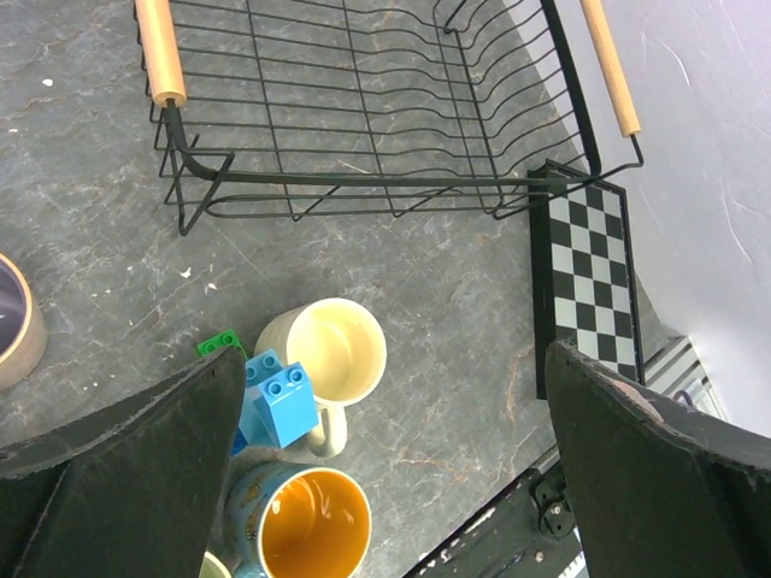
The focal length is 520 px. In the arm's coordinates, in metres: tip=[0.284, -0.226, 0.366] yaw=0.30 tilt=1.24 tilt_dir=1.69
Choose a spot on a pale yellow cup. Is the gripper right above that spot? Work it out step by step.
Pale yellow cup: at (325, 336)
Going straight down, the gripper lands at: (200, 426)
Offset right in the picture: about 0.105 m
Offset up in the picture: about 0.087 m
Picture right, in the arm's axes = (cos(yaw), sin(yaw)) = (cos(0.30), sin(0.30)) = (0.955, 0.296)
Picture up, in the arm's axes = (-sin(yaw), cos(yaw)) = (-0.296, 0.955)
Move = offset right * picture right + offset up * picture up = 0.105 * (0.955, 0.296) + 0.087 * (-0.296, 0.955) = (0.075, 0.114) m
Target = tip + move = (0.284, -0.226) + (0.075, 0.114) = (0.359, -0.112) m
Distance to move = sqrt(0.075^2 + 0.114^2) = 0.136 m
Lined up (within 0.02 m)? 0.136 >= 0.02, so no
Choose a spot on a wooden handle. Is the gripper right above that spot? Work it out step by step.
Wooden handle: at (159, 23)
Going straight down, the gripper lands at: (200, 426)
Offset right in the picture: about -0.077 m
Offset up in the picture: about 0.214 m
Picture right, in the arm's axes = (cos(yaw), sin(yaw)) = (cos(0.30), sin(0.30)) = (0.955, 0.296)
Picture up, in the arm's axes = (-sin(yaw), cos(yaw)) = (-0.296, 0.955)
Move = offset right * picture right + offset up * picture up = -0.077 * (0.955, 0.296) + 0.214 * (-0.296, 0.955) = (-0.137, 0.182) m
Target = tip + move = (0.284, -0.226) + (-0.137, 0.182) = (0.147, -0.044) m
Distance to move = sqrt((-0.137)^2 + 0.182^2) = 0.228 m
Lined up (within 0.02 m)? 0.228 >= 0.02, so no
